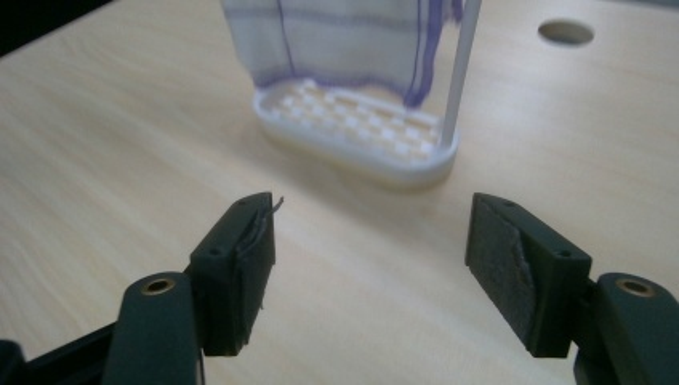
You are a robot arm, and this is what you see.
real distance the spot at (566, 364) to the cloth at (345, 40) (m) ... 0.203
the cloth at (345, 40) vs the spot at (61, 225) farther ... spot at (61, 225)
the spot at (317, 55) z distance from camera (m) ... 0.205
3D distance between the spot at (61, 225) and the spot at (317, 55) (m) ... 0.229
